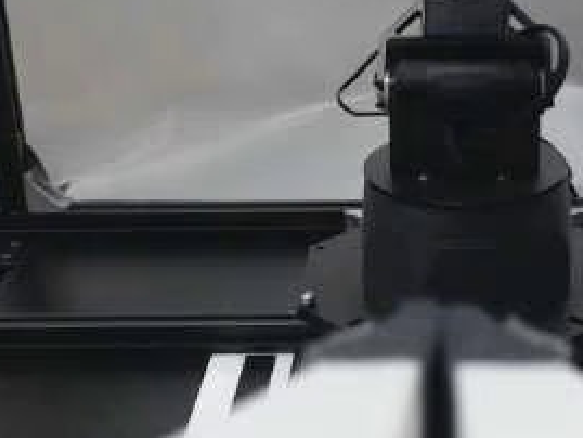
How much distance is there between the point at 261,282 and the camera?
0.84 metres

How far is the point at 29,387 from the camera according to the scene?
0.74 metres

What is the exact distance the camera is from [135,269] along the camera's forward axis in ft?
2.83

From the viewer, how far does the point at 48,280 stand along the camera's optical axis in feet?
2.81

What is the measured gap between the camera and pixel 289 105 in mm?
1032

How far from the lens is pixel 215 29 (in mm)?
1008

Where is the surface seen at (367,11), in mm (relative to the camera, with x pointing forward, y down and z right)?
(1002, -149, 55)

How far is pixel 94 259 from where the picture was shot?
0.88 metres

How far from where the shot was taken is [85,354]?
76.8 centimetres

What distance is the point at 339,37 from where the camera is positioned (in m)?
1.01
